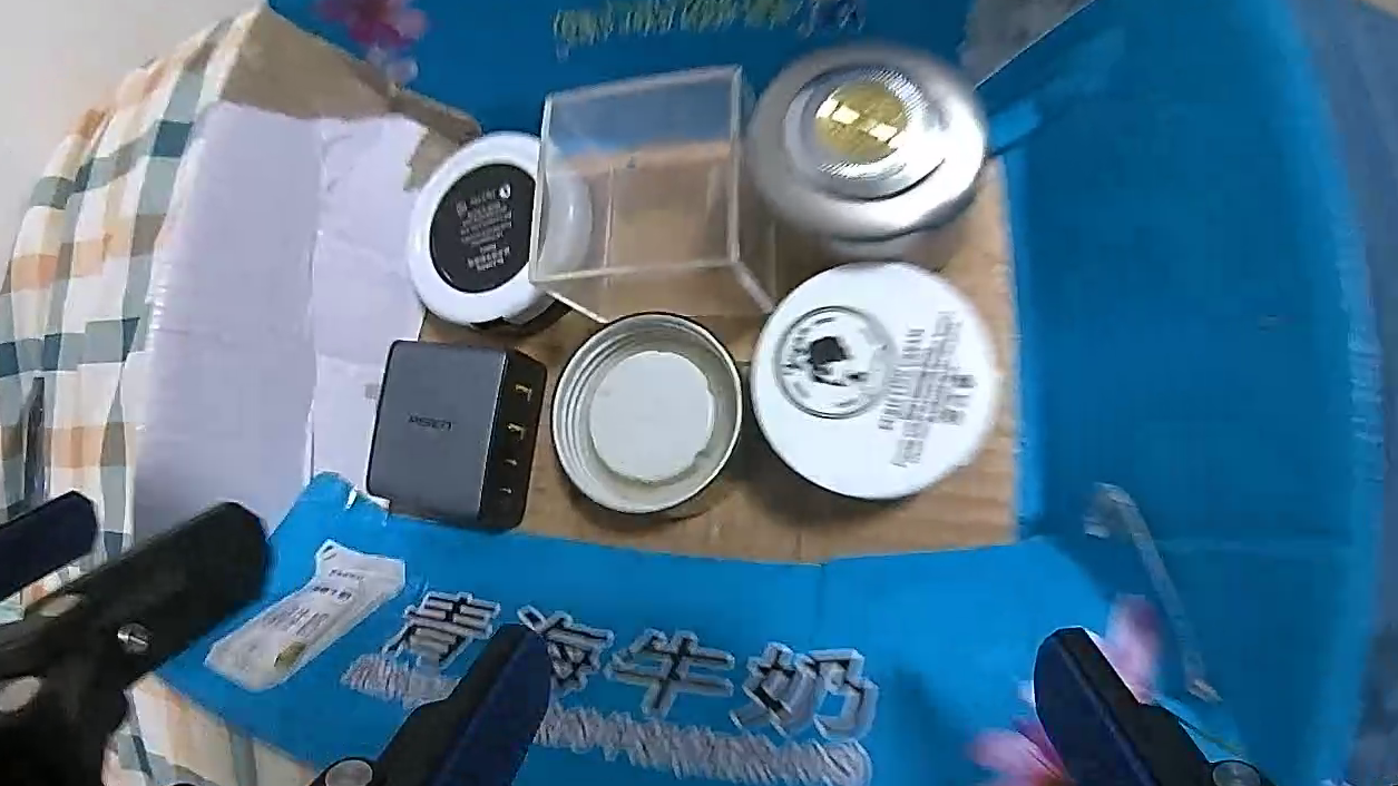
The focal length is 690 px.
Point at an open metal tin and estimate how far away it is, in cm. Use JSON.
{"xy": [648, 413], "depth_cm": 19.1}
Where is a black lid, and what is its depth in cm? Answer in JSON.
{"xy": [481, 229], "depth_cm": 20.7}
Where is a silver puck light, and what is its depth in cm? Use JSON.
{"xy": [869, 144], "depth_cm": 16.1}
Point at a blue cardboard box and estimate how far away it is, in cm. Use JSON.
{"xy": [1131, 227], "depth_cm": 16.4}
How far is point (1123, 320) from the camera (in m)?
0.169
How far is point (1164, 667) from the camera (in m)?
0.146
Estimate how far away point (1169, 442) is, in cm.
15.3
